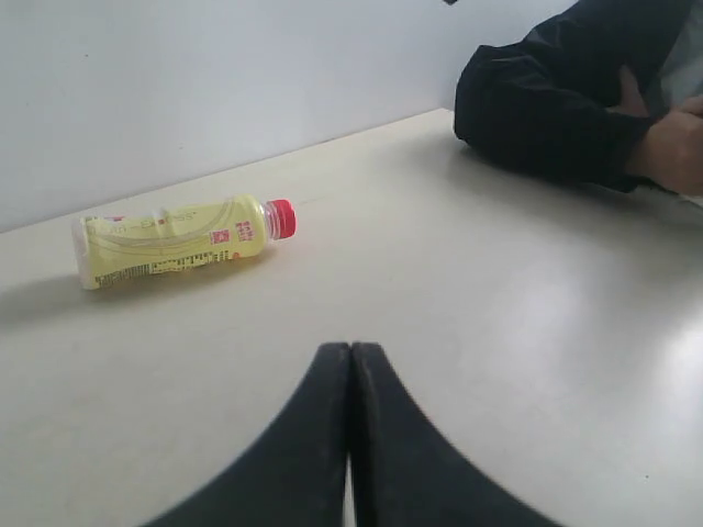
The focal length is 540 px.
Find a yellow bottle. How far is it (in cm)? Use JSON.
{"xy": [121, 247], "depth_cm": 46.6}
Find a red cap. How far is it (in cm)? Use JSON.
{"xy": [287, 214], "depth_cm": 54.1}
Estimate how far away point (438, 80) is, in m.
0.97
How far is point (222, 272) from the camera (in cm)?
52.2
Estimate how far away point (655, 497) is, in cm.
33.7
